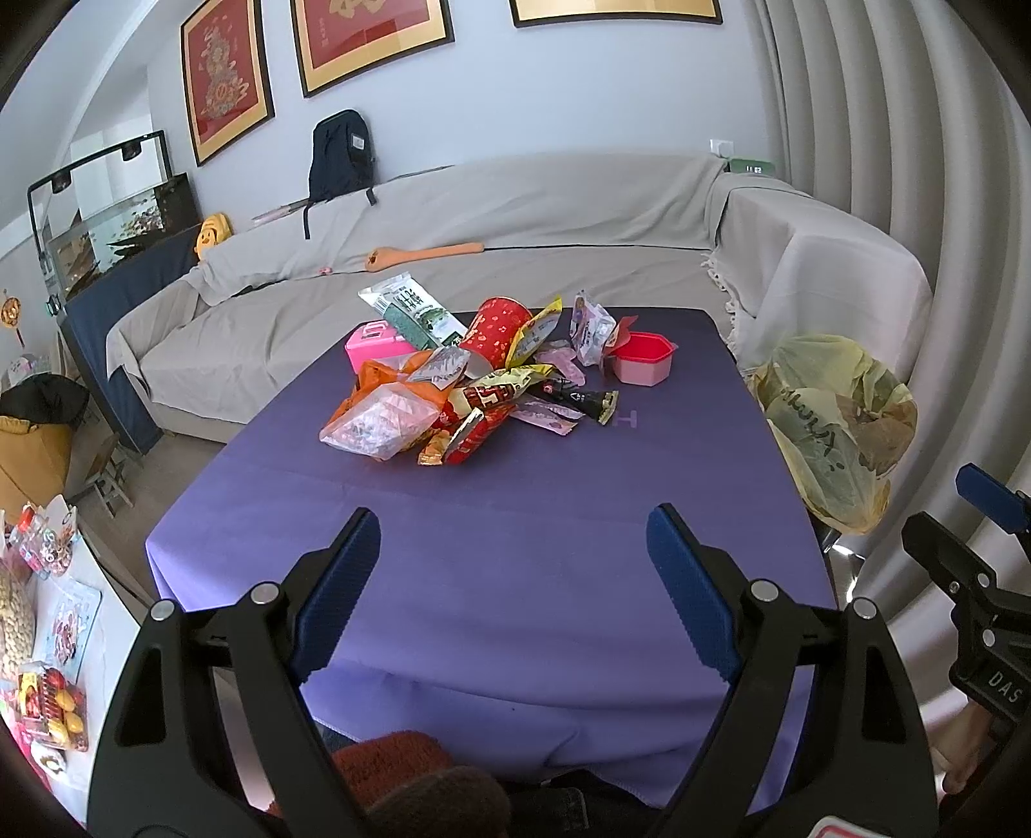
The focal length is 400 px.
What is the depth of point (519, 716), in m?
0.17
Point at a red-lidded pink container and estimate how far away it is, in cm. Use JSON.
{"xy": [642, 361], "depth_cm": 38.0}
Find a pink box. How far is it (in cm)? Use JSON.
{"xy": [374, 341], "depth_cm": 47.8}
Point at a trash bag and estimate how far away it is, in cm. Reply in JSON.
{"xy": [839, 414], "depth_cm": 29.3}
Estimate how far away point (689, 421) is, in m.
0.34
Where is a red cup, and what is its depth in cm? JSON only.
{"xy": [488, 338], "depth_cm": 41.5}
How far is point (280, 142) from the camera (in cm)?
125.7
